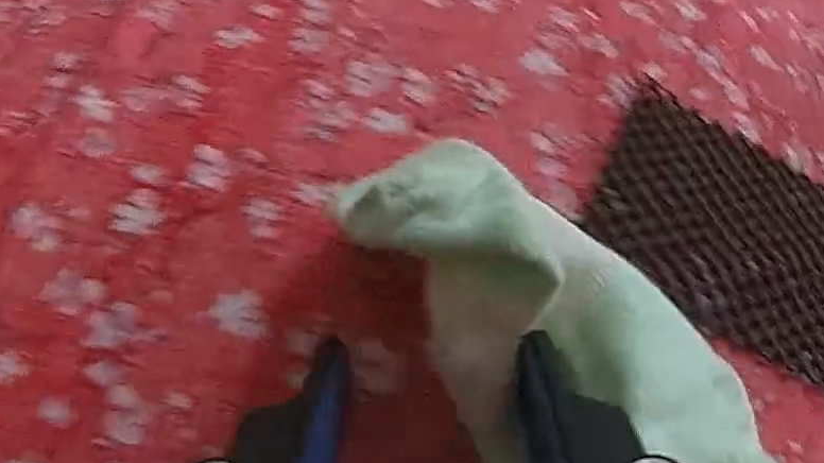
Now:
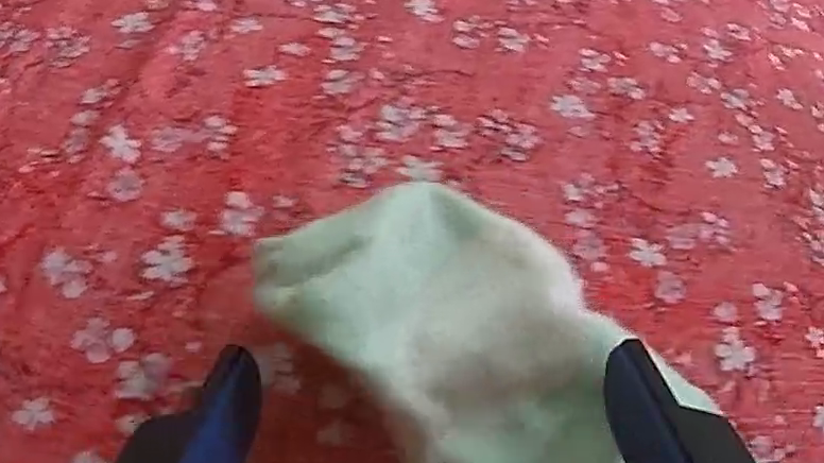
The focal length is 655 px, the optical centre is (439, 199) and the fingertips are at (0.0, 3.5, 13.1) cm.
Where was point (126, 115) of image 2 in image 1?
[98, 75]
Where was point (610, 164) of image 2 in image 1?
[580, 116]
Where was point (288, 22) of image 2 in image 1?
out of view
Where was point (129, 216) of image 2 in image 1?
[99, 171]
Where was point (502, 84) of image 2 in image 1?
[472, 41]
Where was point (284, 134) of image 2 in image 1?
[253, 90]
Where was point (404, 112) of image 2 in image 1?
[373, 68]
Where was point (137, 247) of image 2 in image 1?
[108, 202]
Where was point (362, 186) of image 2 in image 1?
[330, 138]
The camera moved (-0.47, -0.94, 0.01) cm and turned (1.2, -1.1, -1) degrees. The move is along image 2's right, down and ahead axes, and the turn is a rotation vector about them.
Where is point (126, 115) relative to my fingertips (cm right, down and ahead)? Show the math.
Match in image 1: (98, 75)
Lens distortion: too large to triangulate
Estimated depth ≈ 17.0 cm
Right of the camera ≈ -8.9 cm
Down from the camera ≈ -2.4 cm
From the fingertips = (right, down, depth) − fingertips = (-8.9, -2.4, 17.0) − (0.0, 3.5, 13.1) = (-8.9, -5.9, 3.9) cm
Between the fingers? no
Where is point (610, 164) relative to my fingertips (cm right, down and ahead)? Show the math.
Match in image 1: (580, 116)
Lens distortion: small
With the camera's turn undone = (580, 116) rotated by (-1.2, 1.1, 1) degrees = (594, 132)
Parallax in y = 132 − 164 = -32 px
Pixels from centre = 132 − 199 = -67 px
Depth = (focal length × move down − pixels from centre × move ahead) ÷ parallax = (655 × (-0.94) − (-67) × 0.01) ÷ (-32) = (-615.7 − (-0.67)) ÷ (-32) = -615.03 ÷ (-32) = 19.2 cm
Right of the camera = (x − centre x) × depth ÷ focal length = (610 − 439) × 19.2 ÷ 655 = 5.0 cm
Down from the camera = (y − centre y) × depth ÷ focal length = (164 − 199) × 19.2 ÷ 655 = -1.0 cm
From the fingertips = (right, down, depth) − fingertips = (5.0, -1.0, 19.2) − (0.0, 3.5, 13.1) = (5.0, -4.5, 6.1) cm
Between the fingers? no
